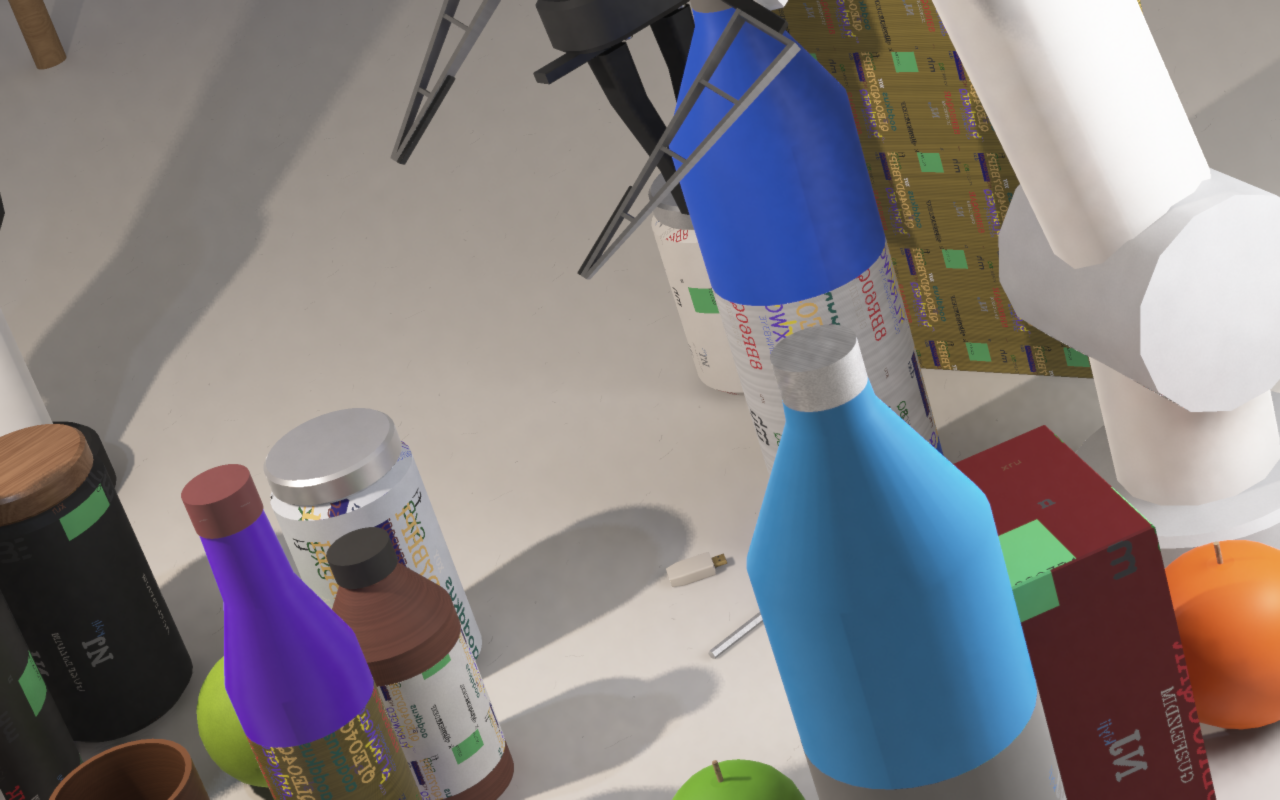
Now find how far the bottle near (421, 670) is from the plug near (694, 569).
Around 0.20 m.

how far away is the surface at (1083, 450) from the surface at (1015, 321)
Around 0.14 m.

How far off is the surface at (1055, 7) from the surface at (663, 500)?
Around 0.44 m.

What's the depth to the surface at (653, 51)?
Around 2.02 m.

How far away from the viewer does the bottle near (421, 670) sit?
Around 1.23 m.

